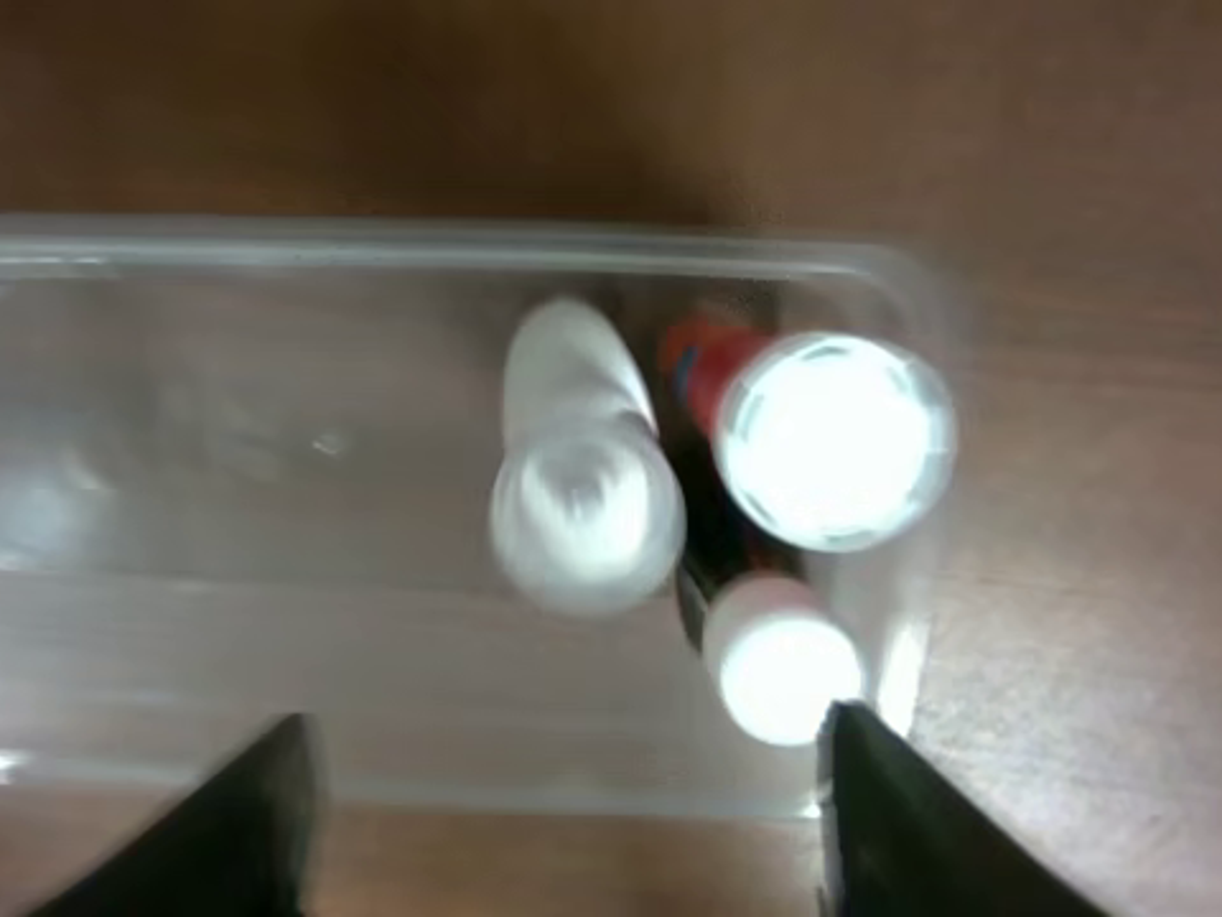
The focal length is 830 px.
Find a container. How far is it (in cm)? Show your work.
Pixel: (118, 444)
Edges: (322, 726), (346, 224)
Size in pixels = sqrt((346 - 322)^2 + (726 - 224)^2) = 503 px
Physical size: about 18.3 cm
Depth = focal length * physical size / size in pixels = 830 * 18.3 / 503 = 30.2 cm
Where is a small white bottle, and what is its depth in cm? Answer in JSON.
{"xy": [576, 469], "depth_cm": 15.5}
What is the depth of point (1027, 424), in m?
0.27
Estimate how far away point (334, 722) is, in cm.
31.1
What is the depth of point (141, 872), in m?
0.06
